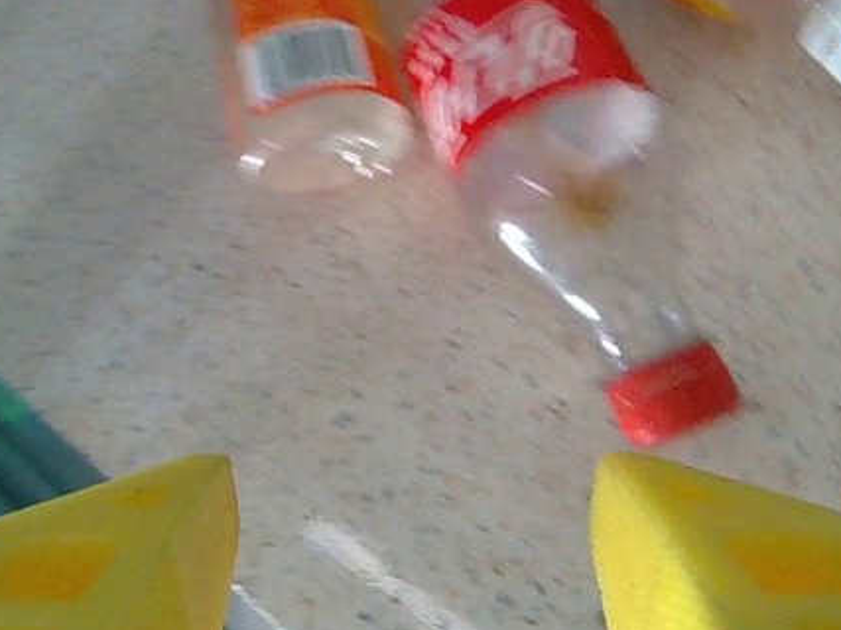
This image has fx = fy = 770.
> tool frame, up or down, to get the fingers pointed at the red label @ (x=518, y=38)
It's up.
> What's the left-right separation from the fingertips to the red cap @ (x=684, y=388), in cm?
It comes to 7 cm to the right.
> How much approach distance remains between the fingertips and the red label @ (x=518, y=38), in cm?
13 cm in the pointing direction.
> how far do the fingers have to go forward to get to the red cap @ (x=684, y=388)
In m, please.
Approximately 0.08 m.
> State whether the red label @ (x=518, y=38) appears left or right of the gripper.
Right!
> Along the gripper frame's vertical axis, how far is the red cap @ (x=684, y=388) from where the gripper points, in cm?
The gripper should go 5 cm down.
